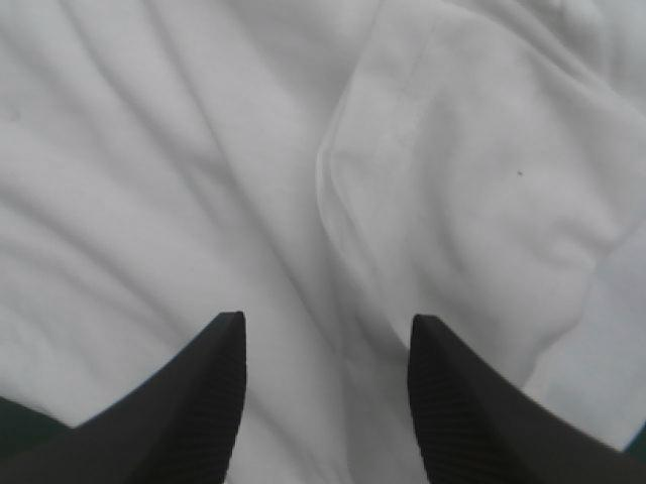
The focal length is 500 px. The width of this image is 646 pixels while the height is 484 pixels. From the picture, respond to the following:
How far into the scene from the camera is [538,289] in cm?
13.3

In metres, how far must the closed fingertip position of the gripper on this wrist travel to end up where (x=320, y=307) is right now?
0.05

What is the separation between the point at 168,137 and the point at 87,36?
0.04 metres

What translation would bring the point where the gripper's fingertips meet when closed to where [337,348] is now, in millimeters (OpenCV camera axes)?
(4, 14, 55)

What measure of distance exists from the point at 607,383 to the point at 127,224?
16.9cm

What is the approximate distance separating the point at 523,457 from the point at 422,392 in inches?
1.71

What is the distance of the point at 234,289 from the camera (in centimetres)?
18.7

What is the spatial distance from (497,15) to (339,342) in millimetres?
112

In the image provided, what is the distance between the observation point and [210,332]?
10.5 cm

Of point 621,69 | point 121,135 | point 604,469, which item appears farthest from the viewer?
point 121,135

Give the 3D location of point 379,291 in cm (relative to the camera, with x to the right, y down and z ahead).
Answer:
(1.7, 2.3, 15.3)

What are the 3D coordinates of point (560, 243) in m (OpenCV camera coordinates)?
(0.062, 0.007, 0.131)

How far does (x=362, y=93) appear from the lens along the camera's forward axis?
0.13 m

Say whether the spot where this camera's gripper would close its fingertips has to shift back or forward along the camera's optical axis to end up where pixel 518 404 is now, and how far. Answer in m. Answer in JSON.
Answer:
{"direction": "back", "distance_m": 0.042}

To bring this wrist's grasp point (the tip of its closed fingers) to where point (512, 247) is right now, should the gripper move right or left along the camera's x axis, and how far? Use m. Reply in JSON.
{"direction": "right", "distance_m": 0.049}

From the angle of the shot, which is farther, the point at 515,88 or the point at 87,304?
the point at 87,304

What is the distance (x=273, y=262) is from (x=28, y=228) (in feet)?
0.33

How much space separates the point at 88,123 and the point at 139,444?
14.3 cm

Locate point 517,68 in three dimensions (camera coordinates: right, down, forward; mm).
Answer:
(47, -36, 121)

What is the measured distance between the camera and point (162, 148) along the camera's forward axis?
0.564ft

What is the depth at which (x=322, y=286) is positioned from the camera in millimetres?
164

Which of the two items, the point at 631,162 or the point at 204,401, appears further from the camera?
the point at 631,162

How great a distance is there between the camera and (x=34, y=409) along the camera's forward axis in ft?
0.81

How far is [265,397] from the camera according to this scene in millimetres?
201

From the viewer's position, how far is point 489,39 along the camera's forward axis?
12.2 centimetres

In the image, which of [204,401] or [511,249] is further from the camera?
[511,249]

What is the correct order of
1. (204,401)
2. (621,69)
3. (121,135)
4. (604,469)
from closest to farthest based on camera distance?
(604,469) < (204,401) < (621,69) < (121,135)
